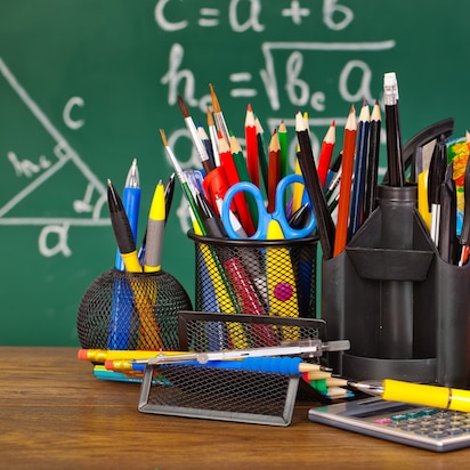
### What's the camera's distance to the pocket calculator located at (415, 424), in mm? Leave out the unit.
888

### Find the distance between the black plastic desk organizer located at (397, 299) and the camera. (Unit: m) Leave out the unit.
0.991

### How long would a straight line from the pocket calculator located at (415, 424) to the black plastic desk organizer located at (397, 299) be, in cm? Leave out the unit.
12.5

